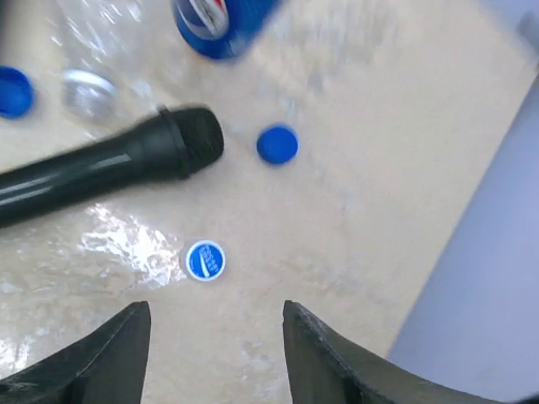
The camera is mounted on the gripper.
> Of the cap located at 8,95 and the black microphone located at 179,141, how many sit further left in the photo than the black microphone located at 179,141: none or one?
One.
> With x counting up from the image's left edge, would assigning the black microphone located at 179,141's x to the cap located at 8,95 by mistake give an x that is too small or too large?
Too large.
